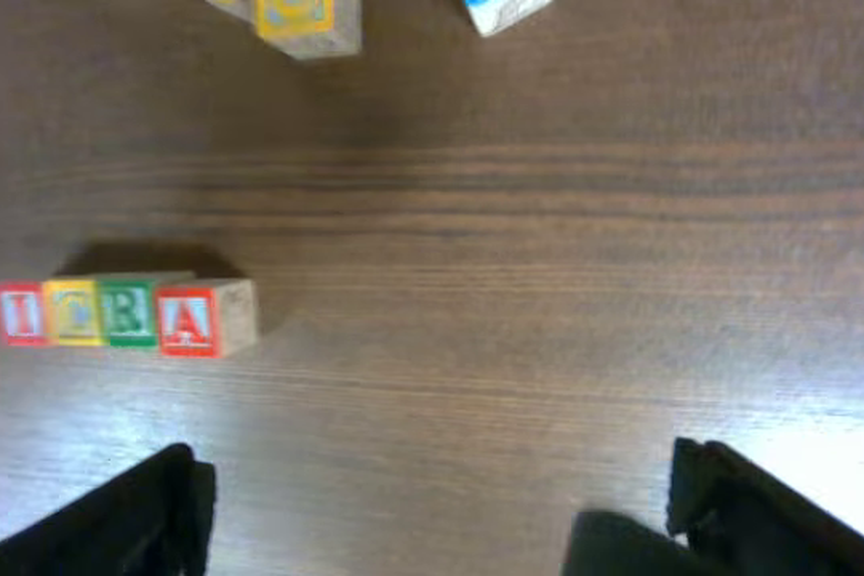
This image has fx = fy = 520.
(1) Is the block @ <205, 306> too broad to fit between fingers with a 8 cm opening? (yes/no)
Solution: No.
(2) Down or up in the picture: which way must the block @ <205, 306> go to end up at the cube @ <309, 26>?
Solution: up
